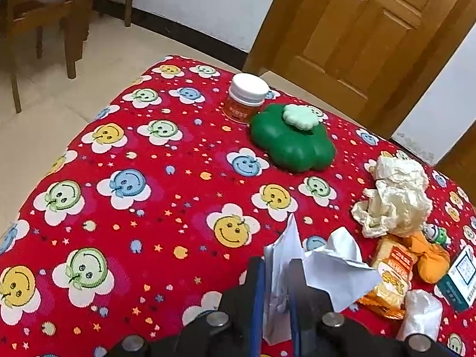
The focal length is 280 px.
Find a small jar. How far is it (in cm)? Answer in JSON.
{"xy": [248, 89], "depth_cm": 26.6}
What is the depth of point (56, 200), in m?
0.15
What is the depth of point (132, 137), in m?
0.22
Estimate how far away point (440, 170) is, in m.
1.57
